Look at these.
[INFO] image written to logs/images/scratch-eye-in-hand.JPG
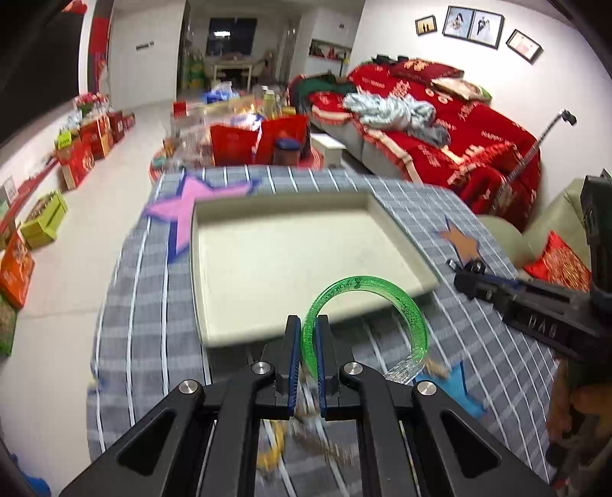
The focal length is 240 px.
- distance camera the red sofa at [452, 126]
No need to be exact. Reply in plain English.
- Seen from the camera, the red sofa at [452, 126] lies at a depth of 133 centimetres.
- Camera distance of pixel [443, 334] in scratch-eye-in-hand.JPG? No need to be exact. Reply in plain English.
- Looking through the camera, pixel [443, 334] in scratch-eye-in-hand.JPG is about 26 centimetres away.
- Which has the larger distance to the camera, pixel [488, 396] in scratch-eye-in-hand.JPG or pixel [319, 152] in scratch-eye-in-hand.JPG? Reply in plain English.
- Of pixel [488, 396] in scratch-eye-in-hand.JPG and pixel [319, 152] in scratch-eye-in-hand.JPG, the one sitting further away is pixel [319, 152] in scratch-eye-in-hand.JPG.
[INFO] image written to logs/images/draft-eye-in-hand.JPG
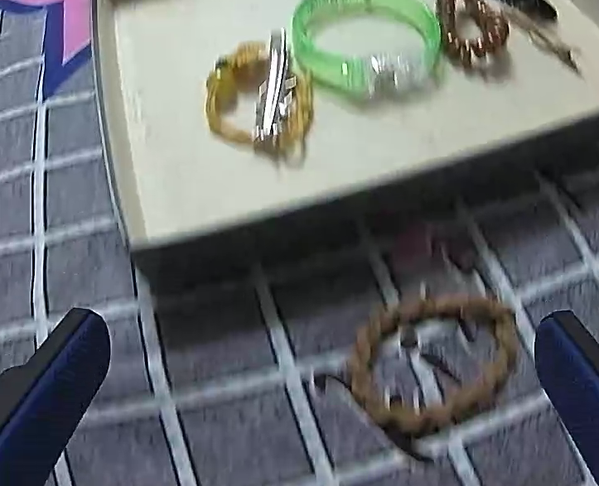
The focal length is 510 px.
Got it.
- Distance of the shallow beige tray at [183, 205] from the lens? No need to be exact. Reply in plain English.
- Measured from the camera, the shallow beige tray at [183, 205] is 20 centimetres away.
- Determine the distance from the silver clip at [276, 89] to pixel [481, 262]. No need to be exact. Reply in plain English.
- Measured in 3D, the distance from the silver clip at [276, 89] to pixel [481, 262] is 11 centimetres.
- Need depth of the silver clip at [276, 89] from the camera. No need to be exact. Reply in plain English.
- The camera sees the silver clip at [276, 89] at a depth of 22 centimetres.
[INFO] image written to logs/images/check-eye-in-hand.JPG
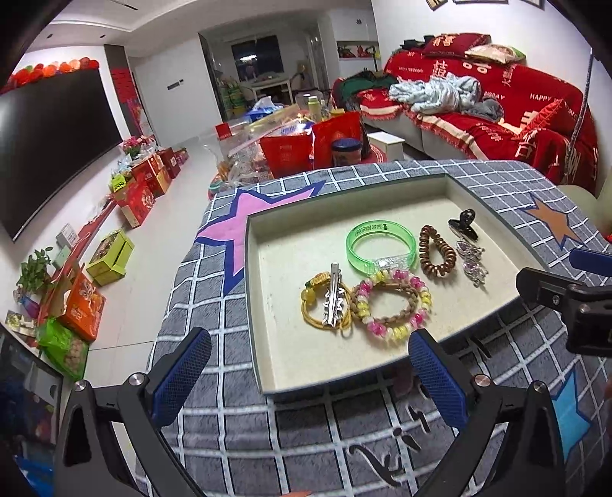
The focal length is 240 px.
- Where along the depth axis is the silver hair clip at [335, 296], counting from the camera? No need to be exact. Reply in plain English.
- The distance from the camera to the silver hair clip at [335, 296] is 21 centimetres.
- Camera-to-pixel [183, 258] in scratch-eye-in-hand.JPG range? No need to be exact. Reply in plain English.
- The z-distance from the camera to pixel [183, 258] in scratch-eye-in-hand.JPG is 27 centimetres.
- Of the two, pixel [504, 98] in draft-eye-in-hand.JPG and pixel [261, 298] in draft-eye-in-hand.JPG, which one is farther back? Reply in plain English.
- Of pixel [504, 98] in draft-eye-in-hand.JPG and pixel [261, 298] in draft-eye-in-hand.JPG, the one sitting further away is pixel [504, 98] in draft-eye-in-hand.JPG.
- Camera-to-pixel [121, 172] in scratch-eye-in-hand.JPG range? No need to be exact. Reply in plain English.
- The distance between the lens and pixel [121, 172] in scratch-eye-in-hand.JPG is 134 centimetres.
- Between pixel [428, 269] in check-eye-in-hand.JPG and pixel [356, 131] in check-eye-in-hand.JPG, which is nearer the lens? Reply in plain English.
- In the depth comparison of pixel [356, 131] in check-eye-in-hand.JPG and pixel [428, 269] in check-eye-in-hand.JPG, the closer one is pixel [428, 269] in check-eye-in-hand.JPG.
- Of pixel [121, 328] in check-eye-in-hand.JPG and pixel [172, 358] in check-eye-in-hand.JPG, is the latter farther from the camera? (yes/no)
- no
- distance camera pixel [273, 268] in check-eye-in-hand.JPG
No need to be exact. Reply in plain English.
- Along the camera's viewing axis, pixel [273, 268] in check-eye-in-hand.JPG is 26 centimetres out.
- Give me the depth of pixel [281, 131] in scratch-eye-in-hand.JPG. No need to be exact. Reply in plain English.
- The depth of pixel [281, 131] in scratch-eye-in-hand.JPG is 74 centimetres.
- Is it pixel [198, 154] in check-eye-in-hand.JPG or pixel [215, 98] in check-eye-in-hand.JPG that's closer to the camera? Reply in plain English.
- Weighing pixel [198, 154] in check-eye-in-hand.JPG against pixel [215, 98] in check-eye-in-hand.JPG for camera distance, the nearer is pixel [198, 154] in check-eye-in-hand.JPG.
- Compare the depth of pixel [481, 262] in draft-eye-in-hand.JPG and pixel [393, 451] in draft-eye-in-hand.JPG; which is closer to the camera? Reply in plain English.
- From the camera's viewpoint, the closer of pixel [481, 262] in draft-eye-in-hand.JPG and pixel [393, 451] in draft-eye-in-hand.JPG is pixel [393, 451] in draft-eye-in-hand.JPG.
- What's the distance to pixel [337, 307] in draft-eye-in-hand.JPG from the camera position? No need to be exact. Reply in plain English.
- The distance from the camera to pixel [337, 307] in draft-eye-in-hand.JPG is 18 centimetres.
